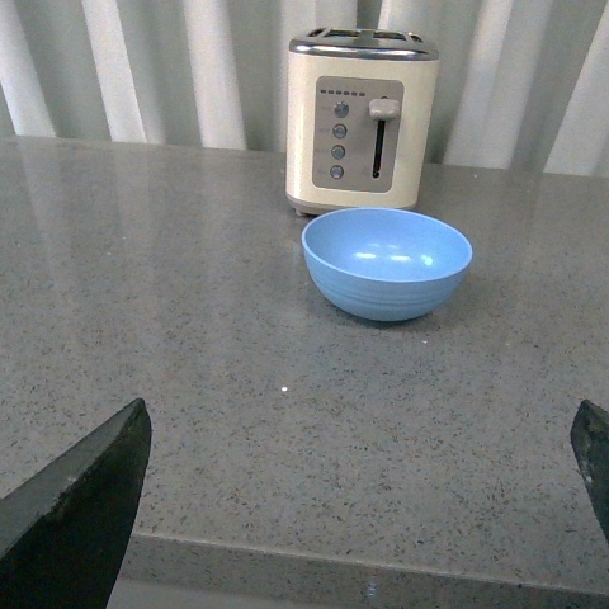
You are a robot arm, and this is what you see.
Sideways adjustment for the blue bowl at (387,265) (cm)? No need to be exact.
Answer:
6 cm to the right
Is the blue bowl at (387,265) still farther away than 17 cm along the line the tool tip is pointing?
Answer:
yes
